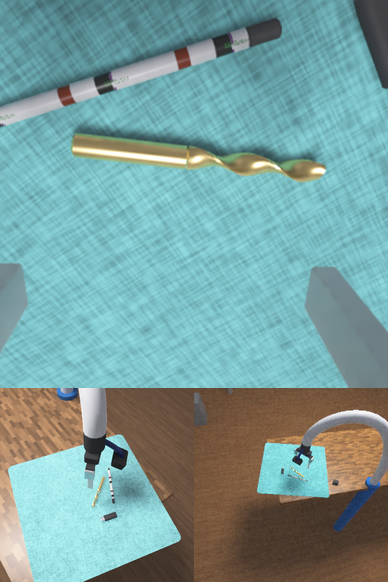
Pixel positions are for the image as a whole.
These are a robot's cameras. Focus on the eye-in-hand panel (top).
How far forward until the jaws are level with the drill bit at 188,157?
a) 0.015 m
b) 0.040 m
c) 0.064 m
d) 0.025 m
c
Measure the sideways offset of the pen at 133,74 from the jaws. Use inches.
Left 0.6 in.
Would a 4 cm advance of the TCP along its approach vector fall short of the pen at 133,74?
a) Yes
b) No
a
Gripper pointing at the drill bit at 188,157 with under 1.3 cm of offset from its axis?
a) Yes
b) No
b
